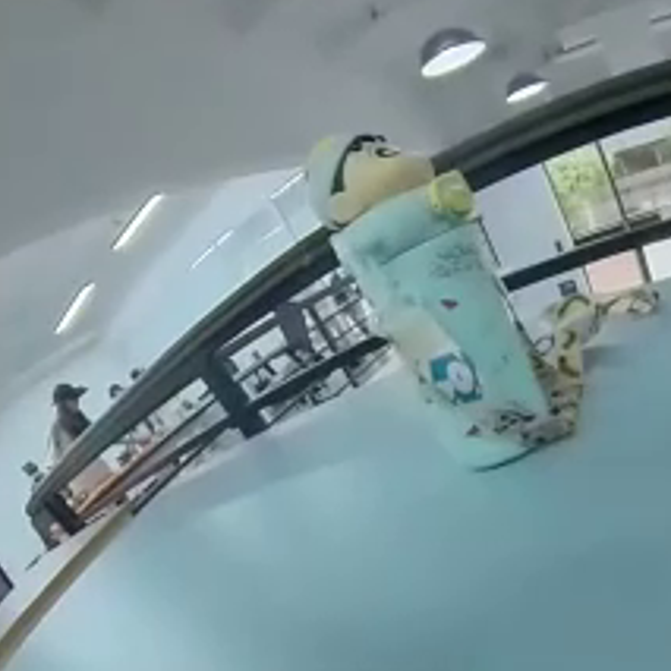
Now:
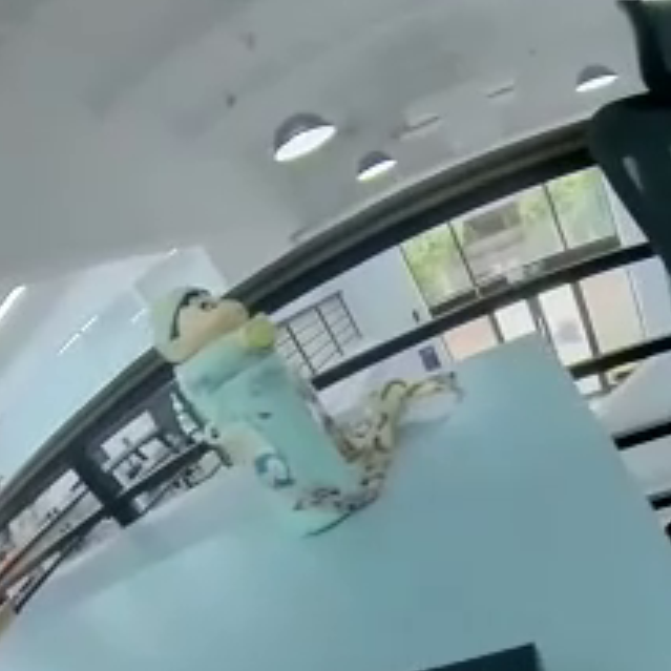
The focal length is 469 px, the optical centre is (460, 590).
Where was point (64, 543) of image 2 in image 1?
[189, 448]
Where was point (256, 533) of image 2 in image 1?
[408, 461]
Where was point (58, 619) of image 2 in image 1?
[175, 528]
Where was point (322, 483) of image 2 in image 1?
[515, 403]
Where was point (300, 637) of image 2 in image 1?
[480, 611]
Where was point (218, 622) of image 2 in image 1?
[359, 565]
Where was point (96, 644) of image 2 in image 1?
[207, 565]
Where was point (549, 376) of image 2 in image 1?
out of view
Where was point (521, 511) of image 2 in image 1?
out of view
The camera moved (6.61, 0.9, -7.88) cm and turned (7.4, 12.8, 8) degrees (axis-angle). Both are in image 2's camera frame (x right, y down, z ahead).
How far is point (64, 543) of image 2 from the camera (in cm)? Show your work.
In image 1: (189, 448)
Lens distortion: too large to triangulate
Depth: about 117.5 cm
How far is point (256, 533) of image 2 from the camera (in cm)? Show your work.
In image 1: (408, 461)
Lens distortion: too large to triangulate
Depth: about 46.4 cm
